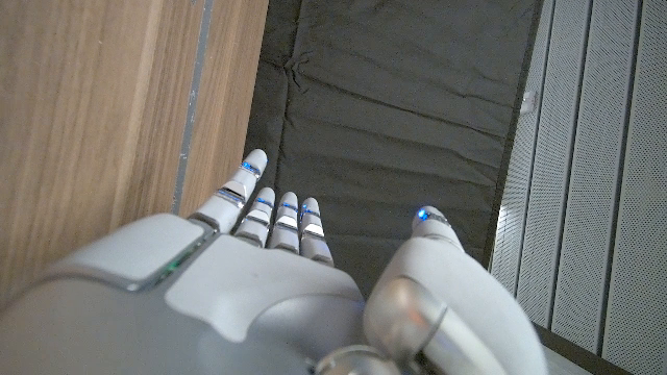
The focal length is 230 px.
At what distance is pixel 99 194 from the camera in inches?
5.91

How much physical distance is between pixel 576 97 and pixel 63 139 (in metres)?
1.92

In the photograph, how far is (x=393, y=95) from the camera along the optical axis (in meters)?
0.70

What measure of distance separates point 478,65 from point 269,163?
2.428ft

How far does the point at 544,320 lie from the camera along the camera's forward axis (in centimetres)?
123.3

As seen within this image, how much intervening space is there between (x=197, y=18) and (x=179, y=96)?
78 mm

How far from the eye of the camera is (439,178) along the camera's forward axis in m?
0.75

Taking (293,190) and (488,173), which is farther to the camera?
(488,173)

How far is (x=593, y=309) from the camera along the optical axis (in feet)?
3.49

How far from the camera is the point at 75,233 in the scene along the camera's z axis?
0.453 ft

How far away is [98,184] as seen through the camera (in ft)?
0.49

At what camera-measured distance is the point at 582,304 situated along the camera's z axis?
1.10 meters

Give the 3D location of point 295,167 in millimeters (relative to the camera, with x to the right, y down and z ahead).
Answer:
(-92, -65, 629)

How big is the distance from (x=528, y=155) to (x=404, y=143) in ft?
4.14

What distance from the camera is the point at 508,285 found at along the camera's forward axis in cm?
144.6

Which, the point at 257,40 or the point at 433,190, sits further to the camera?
the point at 433,190

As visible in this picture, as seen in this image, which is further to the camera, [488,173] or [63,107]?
[488,173]

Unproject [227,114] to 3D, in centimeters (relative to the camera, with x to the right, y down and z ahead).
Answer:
(-15.9, -11.5, 36.3)

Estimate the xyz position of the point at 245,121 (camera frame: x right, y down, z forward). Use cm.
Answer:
(-17.1, -13.6, 47.1)

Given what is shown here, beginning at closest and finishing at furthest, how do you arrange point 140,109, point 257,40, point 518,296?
point 140,109, point 257,40, point 518,296

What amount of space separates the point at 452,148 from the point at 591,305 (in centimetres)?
106.7

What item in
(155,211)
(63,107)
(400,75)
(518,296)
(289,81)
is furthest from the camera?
(518,296)

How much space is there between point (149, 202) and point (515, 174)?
75.45 inches
